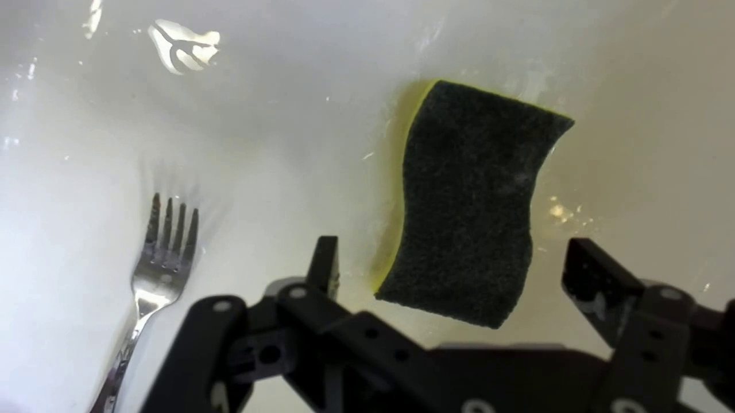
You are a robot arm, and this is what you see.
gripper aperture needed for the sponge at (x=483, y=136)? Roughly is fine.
7 cm
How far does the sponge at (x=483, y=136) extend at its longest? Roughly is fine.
12 cm
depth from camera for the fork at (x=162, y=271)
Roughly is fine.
23 cm
